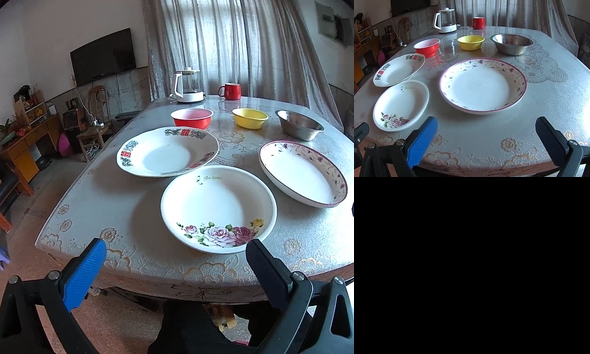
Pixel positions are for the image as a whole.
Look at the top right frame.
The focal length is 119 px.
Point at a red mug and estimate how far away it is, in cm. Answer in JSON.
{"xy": [478, 22], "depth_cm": 78.4}
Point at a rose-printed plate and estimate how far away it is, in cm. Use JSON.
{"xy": [401, 105], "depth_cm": 22.4}
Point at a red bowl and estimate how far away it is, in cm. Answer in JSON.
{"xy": [427, 47], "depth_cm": 39.2}
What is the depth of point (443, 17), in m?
0.685
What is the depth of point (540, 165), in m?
0.149
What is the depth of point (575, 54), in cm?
169.3
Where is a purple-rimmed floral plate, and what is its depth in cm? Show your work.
Pixel: (483, 85)
Endpoints: (439, 86), (526, 86)
Apparent size = 526 - 439 = 87 px
True size: about 19.9 cm
Distance from the camera = focal length * true size / apparent size = 119 * 19.9 / 87 = 27.2 cm
